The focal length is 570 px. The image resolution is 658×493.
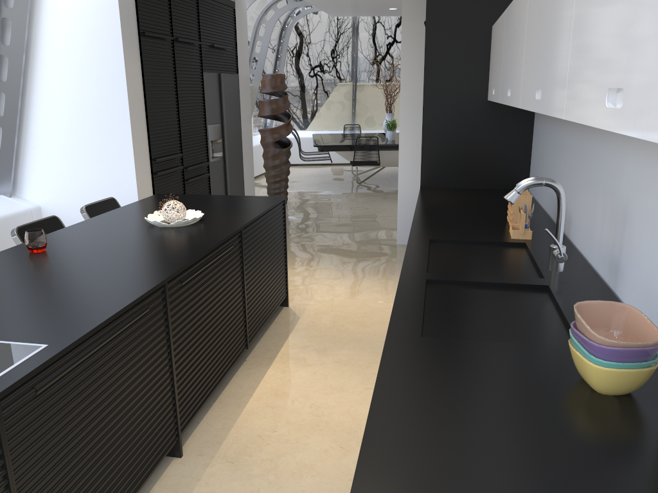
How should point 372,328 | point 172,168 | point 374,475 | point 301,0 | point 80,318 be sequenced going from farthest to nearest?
point 301,0
point 172,168
point 372,328
point 80,318
point 374,475

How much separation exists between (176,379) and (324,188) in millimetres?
7313

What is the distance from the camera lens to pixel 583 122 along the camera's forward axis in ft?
4.42

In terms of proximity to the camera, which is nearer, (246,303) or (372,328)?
(246,303)

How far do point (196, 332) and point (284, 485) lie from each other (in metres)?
0.81

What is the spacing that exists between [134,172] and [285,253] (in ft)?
5.24

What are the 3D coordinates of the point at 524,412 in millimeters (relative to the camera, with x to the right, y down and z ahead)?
(467, 397, 1364)

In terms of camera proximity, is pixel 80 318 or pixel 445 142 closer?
pixel 80 318

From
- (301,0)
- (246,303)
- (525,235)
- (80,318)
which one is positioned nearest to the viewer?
(80,318)

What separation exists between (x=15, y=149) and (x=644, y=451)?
520 centimetres

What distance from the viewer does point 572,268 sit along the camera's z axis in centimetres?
244

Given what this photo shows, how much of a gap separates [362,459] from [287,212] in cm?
668

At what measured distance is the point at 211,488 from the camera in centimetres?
238

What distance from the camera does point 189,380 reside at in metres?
2.66

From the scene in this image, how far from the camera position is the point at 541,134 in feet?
12.8

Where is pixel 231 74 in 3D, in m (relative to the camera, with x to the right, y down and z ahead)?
(-1.15, -2.03, 6.72)

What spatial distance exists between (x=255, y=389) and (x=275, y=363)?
0.33 meters

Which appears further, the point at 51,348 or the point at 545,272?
the point at 545,272

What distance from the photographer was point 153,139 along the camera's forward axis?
5081 millimetres

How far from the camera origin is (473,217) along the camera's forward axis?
3417 millimetres

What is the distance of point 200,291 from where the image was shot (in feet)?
9.01

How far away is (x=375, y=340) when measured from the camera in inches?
149

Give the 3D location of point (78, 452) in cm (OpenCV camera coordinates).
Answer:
(-81, 66, 183)
